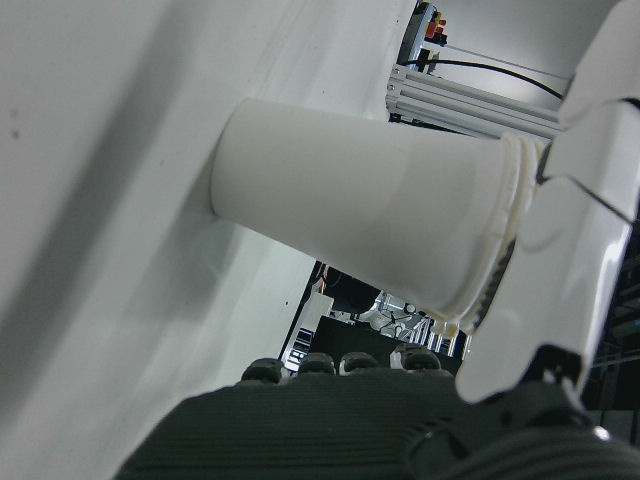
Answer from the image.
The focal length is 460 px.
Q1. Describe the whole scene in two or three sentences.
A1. The view is tilted, with a pale, smooth surface filling the left side and a plain white cup near the middle. Dark ridged gripper parts run along the bottom edge, and a white segmented part rises on the right. Behind them are metal rails, a black cable and a dark, cluttered area of equipment.

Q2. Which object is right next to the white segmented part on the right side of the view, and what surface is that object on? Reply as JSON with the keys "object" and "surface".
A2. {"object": "cup", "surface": "pale tabletop"}

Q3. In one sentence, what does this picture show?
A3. A robot's wrist camera view shows a white cup on a pale surface, close to the gripper, with cluttered equipment in the background.

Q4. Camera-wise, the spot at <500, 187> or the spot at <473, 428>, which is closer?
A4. The spot at <473, 428>

